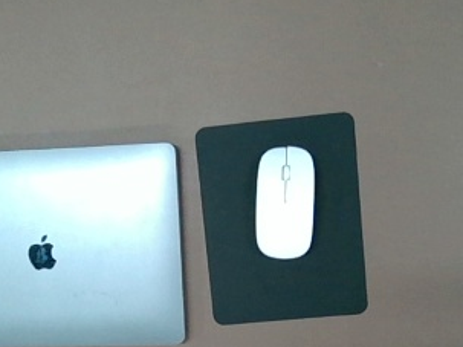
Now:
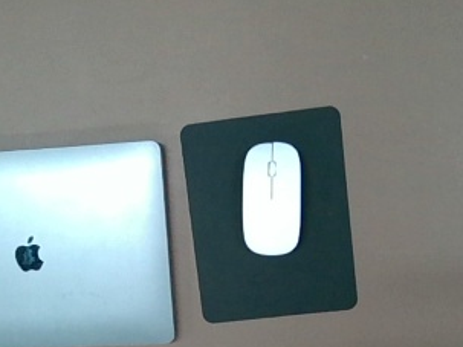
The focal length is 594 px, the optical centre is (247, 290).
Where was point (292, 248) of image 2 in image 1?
[304, 252]
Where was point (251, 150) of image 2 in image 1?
[265, 154]
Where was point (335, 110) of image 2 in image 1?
[349, 116]
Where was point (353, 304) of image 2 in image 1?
[363, 309]
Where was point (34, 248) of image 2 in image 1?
[47, 247]
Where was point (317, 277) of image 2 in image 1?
[327, 281]
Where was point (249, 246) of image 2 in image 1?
[262, 249]
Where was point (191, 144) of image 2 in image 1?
[206, 147]
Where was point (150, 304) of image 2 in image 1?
[162, 305]
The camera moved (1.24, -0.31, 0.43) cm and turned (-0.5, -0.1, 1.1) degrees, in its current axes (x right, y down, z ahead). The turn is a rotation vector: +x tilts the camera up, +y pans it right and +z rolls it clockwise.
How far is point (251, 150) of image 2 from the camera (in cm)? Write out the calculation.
Same point in image 1: (265, 154)
Lens distortion: small
With the camera's turn undone = (265, 154) rotated by (0.5, 0.1, -1.1) degrees = (263, 148)
Shift in x = 263 - 251 = 12 px
Pixels from centre = 263 - 247 = 16 px
Depth = (focal length * move right - pixels from centre * move ahead) / shift = (594 * 1.24 - 16 * 0.43) / 12 = (736.56 - 6.88) / 12 = 729.68 / 12 = 60.8 cm
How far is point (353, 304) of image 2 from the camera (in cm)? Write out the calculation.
Same point in image 1: (363, 309)
Lens distortion: small
With the camera's turn undone = (363, 309) rotated by (0.5, 0.1, -1.1) degrees = (364, 302)
Shift in x = 364 - 353 = 11 px
Pixels from centre = 364 - 247 = 117 px
Depth = (focal length * move right - pixels from centre * move ahead) / shift = (594 * 1.24 - 117 * 0.43) / 11 = (736.56 - 50.31) / 11 = 686.25 / 11 = 62.4 cm
